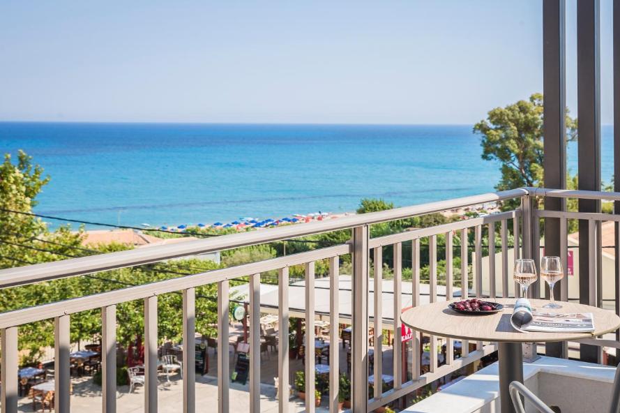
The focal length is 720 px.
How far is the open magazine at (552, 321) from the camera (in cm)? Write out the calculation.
Endpoints: (511, 322), (594, 322)
Actual size: about 23.5 cm
Apparent size = 594 - 511 = 83 px
Depth = focal length * actual size / apparent size = 720 * 23.5 / 83 = 203.9 cm
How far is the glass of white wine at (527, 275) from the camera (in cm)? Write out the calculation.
Endpoints: (525, 258), (525, 298)
Actual size: about 12.5 cm
Apparent size = 298 - 258 = 40 px
Depth = focal length * actual size / apparent size = 720 * 12.5 / 40 = 225.0 cm
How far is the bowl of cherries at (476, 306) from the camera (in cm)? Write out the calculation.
Endpoints: (448, 306), (503, 306)
Actual size: about 16.5 cm
Apparent size = 503 - 448 = 55 px
Depth = focal length * actual size / apparent size = 720 * 16.5 / 55 = 216.0 cm
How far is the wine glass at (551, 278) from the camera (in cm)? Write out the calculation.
Endpoints: (552, 256), (552, 308)
Actual size: about 17.2 cm
Apparent size = 308 - 256 = 52 px
Depth = focal length * actual size / apparent size = 720 * 17.2 / 52 = 238.2 cm
